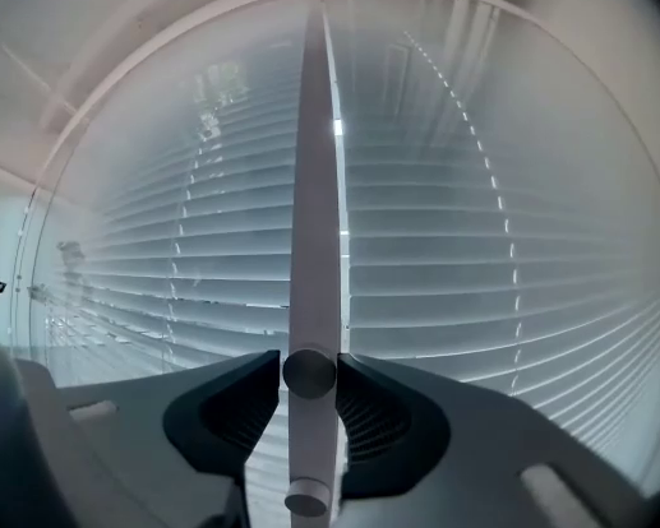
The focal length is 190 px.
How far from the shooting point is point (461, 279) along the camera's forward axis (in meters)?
0.146

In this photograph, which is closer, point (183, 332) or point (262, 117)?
point (183, 332)

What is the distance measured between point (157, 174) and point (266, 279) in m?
0.270

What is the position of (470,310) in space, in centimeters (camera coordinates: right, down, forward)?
(11.7, 3.9, 14.1)

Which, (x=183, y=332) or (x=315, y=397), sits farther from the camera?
(x=183, y=332)

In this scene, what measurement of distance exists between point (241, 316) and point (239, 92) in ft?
1.131

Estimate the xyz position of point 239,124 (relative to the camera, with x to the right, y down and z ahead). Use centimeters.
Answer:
(-12.2, -19.4, 21.4)

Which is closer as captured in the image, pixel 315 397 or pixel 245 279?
pixel 315 397

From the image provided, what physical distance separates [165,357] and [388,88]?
43.2cm

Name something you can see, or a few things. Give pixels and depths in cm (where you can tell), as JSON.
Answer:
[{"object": "mullion", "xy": [317, 195]}, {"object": "round grey knob", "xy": [310, 371], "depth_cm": 9.9}]

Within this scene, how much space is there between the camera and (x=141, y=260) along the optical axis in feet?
0.640

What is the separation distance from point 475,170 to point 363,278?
0.534 ft

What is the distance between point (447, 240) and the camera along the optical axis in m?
0.154

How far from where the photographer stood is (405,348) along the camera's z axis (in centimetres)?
14.3

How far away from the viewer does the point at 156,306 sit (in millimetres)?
180

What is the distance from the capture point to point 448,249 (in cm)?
15.2

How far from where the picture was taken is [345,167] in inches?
6.97

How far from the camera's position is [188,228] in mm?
192
